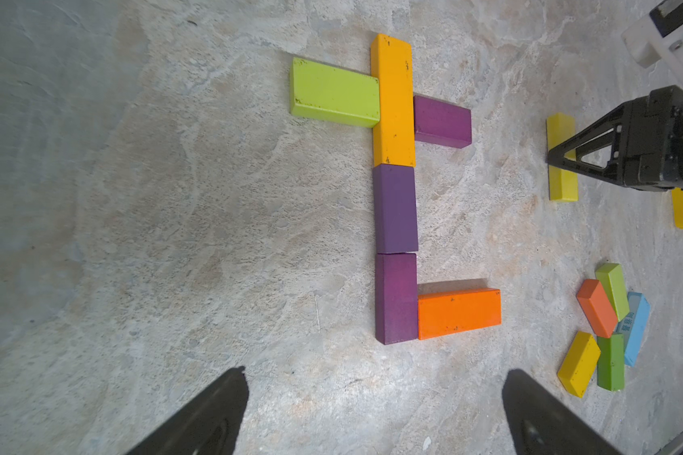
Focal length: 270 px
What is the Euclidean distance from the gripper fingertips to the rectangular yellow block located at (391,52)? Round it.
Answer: 20cm.
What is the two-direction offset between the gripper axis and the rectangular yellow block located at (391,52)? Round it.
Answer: 1cm to the right and 10cm up.
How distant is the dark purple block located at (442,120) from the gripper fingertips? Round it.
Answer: 19cm.
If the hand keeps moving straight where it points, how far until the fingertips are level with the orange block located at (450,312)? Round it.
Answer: 10cm.
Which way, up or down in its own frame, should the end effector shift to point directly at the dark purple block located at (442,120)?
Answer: Up.
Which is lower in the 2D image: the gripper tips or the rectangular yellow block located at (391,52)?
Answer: The gripper tips.
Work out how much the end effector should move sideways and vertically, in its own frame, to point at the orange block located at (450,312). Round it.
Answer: 6cm to the right and 6cm down.
